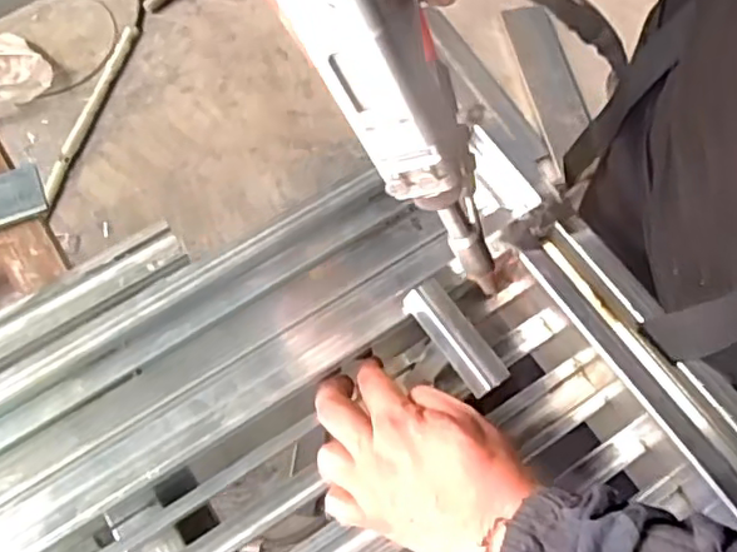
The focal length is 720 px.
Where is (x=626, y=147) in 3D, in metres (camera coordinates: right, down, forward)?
(0.193, -0.097, 0.560)

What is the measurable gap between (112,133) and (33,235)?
0.898 m

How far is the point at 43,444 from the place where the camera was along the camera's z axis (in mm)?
480

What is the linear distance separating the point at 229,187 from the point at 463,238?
1.117 m

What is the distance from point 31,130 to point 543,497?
138.3 cm

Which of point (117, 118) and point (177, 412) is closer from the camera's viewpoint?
point (177, 412)

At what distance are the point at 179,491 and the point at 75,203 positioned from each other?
104.7 cm

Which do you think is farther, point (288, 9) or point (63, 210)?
point (63, 210)

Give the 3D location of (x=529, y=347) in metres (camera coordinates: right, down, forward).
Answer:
(0.120, 0.054, 0.548)

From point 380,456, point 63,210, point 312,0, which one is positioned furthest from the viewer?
point 63,210

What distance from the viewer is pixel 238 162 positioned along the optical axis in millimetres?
1440

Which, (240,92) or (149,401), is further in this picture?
(240,92)

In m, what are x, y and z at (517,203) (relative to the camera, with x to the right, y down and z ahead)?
(0.113, -0.055, 0.562)

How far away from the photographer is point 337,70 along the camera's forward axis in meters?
0.292

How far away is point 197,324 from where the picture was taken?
50.9 centimetres

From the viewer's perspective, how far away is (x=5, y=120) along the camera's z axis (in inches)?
56.68

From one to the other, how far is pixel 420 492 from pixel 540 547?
8.5 centimetres

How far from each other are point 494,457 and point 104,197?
46.49 inches

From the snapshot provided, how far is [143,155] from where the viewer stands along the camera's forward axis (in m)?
1.438

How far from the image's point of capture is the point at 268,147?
1.436 metres

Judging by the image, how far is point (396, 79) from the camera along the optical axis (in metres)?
0.293

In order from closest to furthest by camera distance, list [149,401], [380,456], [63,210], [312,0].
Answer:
[312,0], [380,456], [149,401], [63,210]

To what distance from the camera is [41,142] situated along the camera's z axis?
4.774 feet
